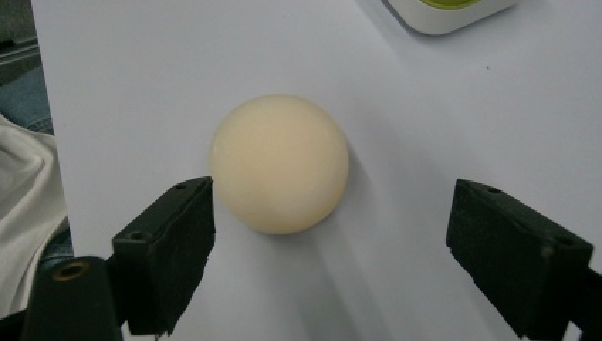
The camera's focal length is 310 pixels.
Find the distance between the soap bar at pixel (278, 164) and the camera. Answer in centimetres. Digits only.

13.0

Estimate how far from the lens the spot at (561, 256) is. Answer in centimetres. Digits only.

6.2

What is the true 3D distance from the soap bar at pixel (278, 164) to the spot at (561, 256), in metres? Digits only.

0.094

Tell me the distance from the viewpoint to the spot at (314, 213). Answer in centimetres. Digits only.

13.3

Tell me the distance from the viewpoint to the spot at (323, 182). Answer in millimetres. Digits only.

130

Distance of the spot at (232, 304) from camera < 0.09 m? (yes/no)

no

